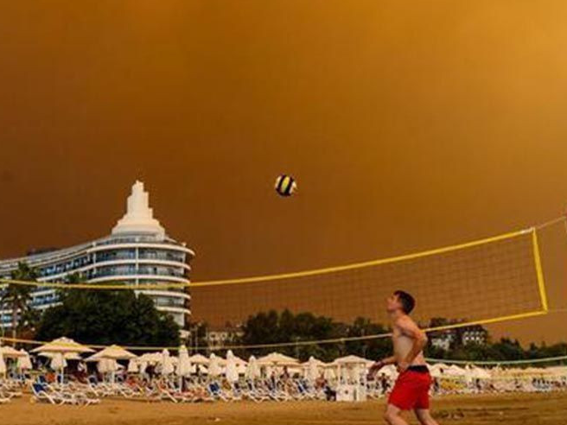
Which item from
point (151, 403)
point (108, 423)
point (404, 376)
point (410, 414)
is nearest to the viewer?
point (404, 376)

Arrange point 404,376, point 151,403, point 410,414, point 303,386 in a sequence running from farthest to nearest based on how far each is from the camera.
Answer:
1. point 303,386
2. point 151,403
3. point 410,414
4. point 404,376

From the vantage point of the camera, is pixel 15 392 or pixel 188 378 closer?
pixel 15 392

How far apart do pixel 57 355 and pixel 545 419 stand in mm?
25318

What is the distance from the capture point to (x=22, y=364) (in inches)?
1498

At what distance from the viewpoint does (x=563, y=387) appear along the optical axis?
73679mm

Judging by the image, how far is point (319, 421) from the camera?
18.1 metres

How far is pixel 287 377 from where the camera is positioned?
43.3 meters

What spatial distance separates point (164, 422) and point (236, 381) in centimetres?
2337

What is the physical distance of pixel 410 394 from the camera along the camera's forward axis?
7.69 metres

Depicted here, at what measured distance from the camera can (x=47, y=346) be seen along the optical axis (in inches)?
1336

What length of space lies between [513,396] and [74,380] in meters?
27.6

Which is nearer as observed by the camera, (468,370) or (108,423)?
(108,423)

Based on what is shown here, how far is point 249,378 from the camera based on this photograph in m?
41.2

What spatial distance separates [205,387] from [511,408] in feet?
44.8

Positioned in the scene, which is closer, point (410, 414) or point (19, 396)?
point (410, 414)

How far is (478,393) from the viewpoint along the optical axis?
5547 centimetres

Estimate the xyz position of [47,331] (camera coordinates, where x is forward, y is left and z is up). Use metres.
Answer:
(65.02, 19.93, -10.03)

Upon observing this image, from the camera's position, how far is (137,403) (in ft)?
94.5

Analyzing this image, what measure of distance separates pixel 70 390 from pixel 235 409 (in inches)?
282

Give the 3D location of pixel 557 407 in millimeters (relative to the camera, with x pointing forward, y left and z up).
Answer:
(26442, -8984, -6437)

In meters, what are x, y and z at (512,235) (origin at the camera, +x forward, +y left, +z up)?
(11.95, -3.40, -0.35)

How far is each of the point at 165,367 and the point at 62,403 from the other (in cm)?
1248
